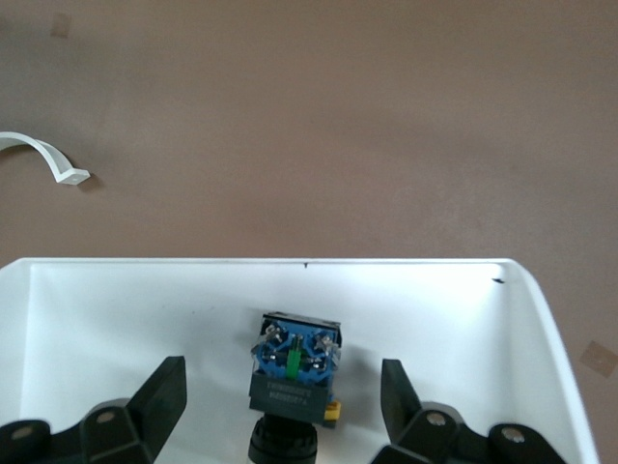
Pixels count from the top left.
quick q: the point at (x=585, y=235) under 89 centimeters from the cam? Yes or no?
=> yes
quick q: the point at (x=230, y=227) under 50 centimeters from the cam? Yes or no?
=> yes
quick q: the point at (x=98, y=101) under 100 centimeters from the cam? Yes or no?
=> yes
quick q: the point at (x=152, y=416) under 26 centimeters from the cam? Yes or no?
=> yes
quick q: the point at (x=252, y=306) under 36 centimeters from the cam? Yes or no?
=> yes
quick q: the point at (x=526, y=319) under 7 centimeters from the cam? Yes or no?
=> no
